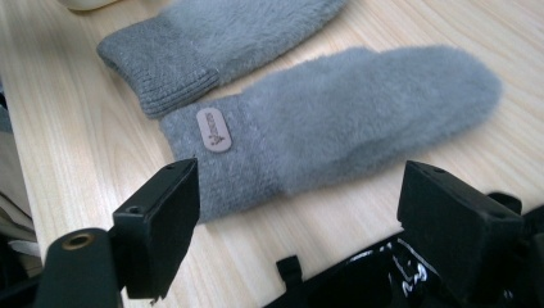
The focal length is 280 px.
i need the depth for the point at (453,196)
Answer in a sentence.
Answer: The depth is 6.8 cm.
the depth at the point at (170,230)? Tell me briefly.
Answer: Estimated at 7.2 cm.
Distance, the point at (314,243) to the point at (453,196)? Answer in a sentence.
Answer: That's roughly 11.8 cm.
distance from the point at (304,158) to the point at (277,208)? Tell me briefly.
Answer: Estimated: 4.2 cm.
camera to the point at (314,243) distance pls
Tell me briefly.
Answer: Around 17.5 cm.
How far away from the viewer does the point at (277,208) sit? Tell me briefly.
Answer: Somewhere near 18.6 cm.
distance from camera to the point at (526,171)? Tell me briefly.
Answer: 18.7 cm or so.
